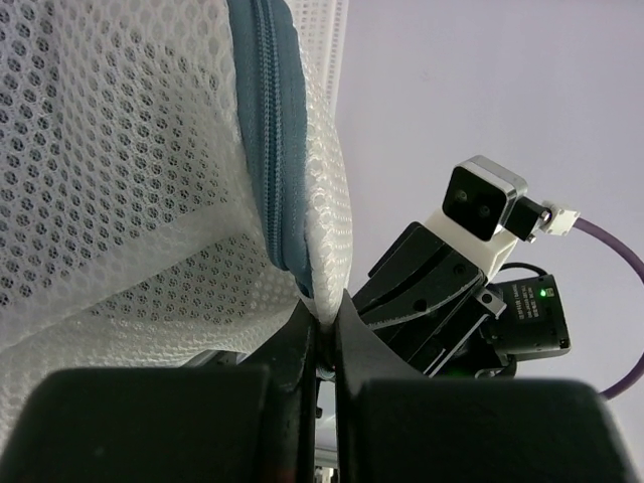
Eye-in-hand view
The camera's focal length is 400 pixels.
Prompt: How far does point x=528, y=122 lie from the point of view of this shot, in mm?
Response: 767 mm

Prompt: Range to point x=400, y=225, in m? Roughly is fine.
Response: 0.81 m

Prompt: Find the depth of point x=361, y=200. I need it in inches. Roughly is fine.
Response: 32 in

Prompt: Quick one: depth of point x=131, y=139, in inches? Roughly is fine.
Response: 5 in

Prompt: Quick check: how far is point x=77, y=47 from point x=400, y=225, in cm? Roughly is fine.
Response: 72 cm

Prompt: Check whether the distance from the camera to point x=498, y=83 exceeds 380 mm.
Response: Yep

